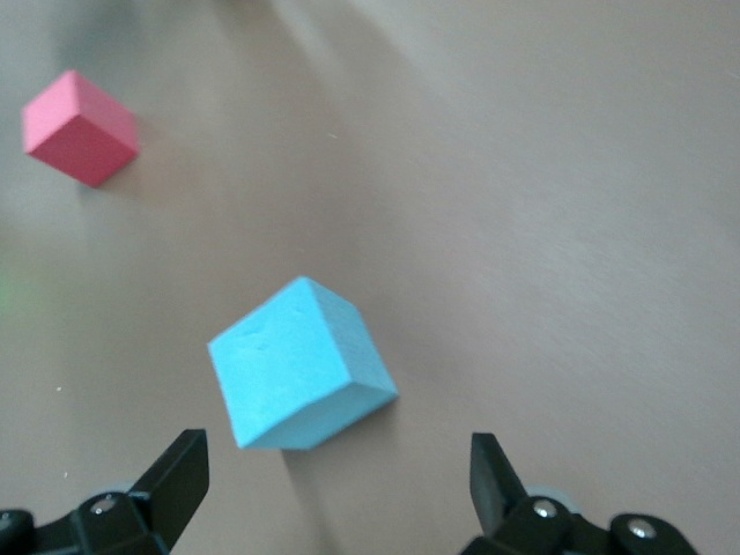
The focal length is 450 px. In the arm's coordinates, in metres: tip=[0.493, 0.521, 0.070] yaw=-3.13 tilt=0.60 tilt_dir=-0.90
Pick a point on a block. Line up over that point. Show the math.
Block: at (302, 372)
Where the gripper would land: (409, 440)
Gap right in the picture ≈ -0.030 m
Gap up in the picture ≈ 0.029 m
Picture right, in the arm's axes = (cos(yaw), sin(yaw)) = (cos(-3.13), sin(-3.13)) = (-1.000, -0.012)
Picture up, in the arm's axes = (-sin(yaw), cos(yaw)) = (0.012, -1.000)
Move = gap right * picture right + gap up * picture up = -0.030 * (-1.000, -0.012) + 0.029 * (0.012, -1.000) = (0.030, -0.029) m
Goal = tip + move = (0.493, 0.521) + (0.030, -0.029) = (0.523, 0.492) m
Distance to move = sqrt(0.030^2 + (-0.029)^2) = 0.042 m
Already lined up (within 0.02 m)? 0.042 >= 0.02, so no
